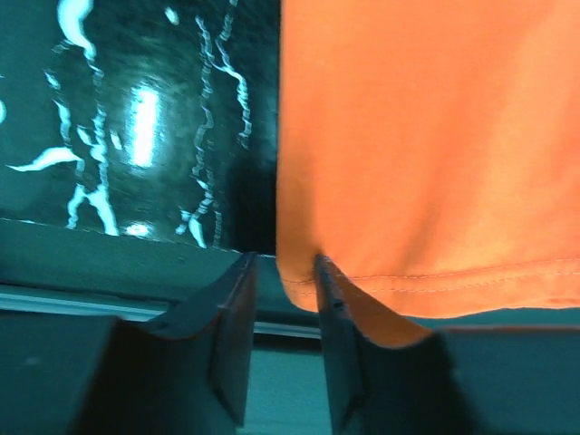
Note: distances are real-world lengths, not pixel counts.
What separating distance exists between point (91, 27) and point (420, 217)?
13.7 centimetres

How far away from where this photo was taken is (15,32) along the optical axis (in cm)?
11.5

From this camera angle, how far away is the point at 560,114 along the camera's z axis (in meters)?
0.133

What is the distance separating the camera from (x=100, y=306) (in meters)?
0.157

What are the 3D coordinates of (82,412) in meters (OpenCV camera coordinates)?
(-0.021, 0.020, 0.035)

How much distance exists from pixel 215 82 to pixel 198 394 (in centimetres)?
10.3

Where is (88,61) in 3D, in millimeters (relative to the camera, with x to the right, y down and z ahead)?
(-70, -55, 120)

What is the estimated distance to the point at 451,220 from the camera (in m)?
0.141

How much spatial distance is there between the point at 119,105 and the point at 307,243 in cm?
8.6

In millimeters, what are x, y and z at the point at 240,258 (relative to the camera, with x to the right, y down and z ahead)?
(-20, 15, 136)

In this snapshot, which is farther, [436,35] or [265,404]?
[265,404]

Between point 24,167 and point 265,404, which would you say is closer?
point 24,167

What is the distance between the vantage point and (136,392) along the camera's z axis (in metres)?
0.047

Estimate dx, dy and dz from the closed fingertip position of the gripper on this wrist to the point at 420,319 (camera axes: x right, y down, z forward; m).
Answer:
(0.060, 0.025, 0.010)

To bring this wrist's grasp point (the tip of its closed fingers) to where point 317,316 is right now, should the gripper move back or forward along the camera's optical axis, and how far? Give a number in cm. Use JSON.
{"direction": "forward", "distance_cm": 2.3}

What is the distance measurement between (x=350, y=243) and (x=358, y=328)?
6.9cm

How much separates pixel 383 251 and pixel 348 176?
35 millimetres

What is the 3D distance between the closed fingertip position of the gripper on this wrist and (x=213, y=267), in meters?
0.036

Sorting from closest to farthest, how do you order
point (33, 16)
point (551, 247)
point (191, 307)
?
point (191, 307) → point (33, 16) → point (551, 247)

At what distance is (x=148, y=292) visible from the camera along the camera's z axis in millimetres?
159

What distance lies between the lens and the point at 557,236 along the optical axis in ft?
0.488

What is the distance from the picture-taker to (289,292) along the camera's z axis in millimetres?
149

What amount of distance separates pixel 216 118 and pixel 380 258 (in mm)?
85

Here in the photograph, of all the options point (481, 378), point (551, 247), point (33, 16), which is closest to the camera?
point (481, 378)

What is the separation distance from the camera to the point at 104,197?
0.132 m

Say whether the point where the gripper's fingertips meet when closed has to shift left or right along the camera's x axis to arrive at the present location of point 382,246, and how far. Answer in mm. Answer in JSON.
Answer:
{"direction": "right", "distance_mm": 39}

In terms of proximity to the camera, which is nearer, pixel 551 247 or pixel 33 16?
pixel 33 16
